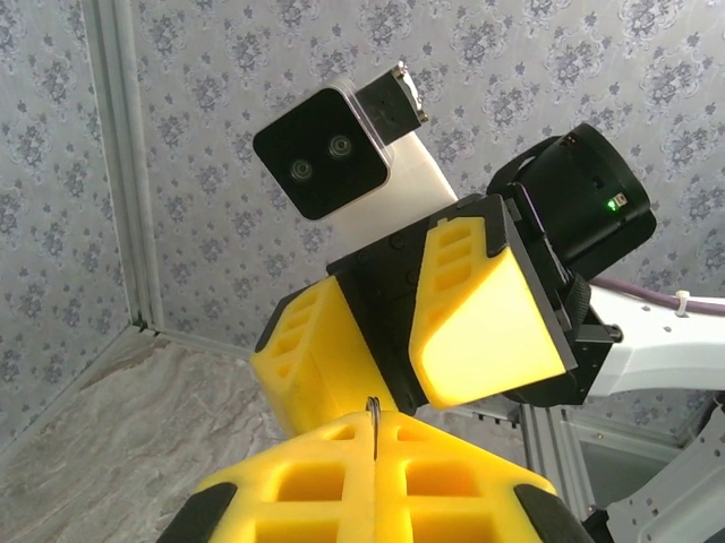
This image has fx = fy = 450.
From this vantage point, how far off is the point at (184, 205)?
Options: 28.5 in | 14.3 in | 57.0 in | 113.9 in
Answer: 28.5 in
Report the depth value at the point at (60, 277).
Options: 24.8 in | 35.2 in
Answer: 24.8 in
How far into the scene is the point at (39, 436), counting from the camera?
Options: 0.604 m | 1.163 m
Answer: 0.604 m
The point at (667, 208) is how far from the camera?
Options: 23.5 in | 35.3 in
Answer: 23.5 in
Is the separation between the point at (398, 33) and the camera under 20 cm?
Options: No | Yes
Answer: No
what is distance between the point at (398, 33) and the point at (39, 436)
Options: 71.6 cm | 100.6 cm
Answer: 71.6 cm
